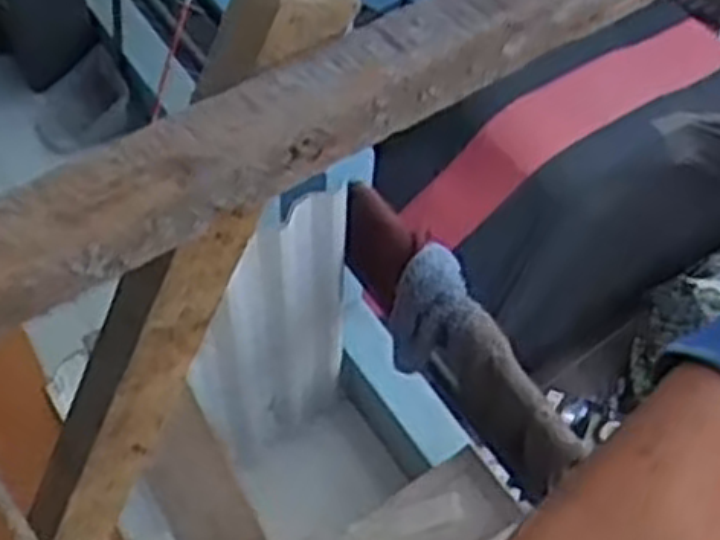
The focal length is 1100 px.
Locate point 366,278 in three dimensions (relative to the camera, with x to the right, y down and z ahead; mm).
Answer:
(18, 22, 2959)

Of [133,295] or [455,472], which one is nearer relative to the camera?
[133,295]

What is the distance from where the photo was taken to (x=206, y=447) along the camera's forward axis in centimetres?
138.2

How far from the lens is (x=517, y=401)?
2590mm

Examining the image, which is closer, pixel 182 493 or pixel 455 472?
pixel 182 493

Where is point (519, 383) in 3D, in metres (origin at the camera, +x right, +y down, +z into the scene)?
(0.365, 0.260, 2.531)

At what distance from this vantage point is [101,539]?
80.9cm

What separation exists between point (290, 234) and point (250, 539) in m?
1.35

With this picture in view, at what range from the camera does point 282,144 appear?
0.54m

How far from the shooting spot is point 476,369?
264.7 centimetres

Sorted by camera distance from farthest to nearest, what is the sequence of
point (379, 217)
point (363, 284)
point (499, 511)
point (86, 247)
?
point (363, 284) > point (379, 217) > point (499, 511) > point (86, 247)

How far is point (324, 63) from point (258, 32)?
3.7cm

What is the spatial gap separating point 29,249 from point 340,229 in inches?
89.47

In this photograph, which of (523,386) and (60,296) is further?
(523,386)

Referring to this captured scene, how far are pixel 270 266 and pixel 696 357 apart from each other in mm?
2419

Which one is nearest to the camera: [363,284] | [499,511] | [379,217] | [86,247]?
[86,247]

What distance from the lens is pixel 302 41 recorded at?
539 mm

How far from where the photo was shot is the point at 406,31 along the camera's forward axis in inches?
21.95

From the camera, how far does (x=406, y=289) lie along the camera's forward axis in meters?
2.50

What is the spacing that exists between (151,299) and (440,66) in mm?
213

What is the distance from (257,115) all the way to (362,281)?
8.021 ft

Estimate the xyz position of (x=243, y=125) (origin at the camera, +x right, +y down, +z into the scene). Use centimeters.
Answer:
(-5.6, -6.9, 52.6)

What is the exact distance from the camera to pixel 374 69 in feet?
1.78
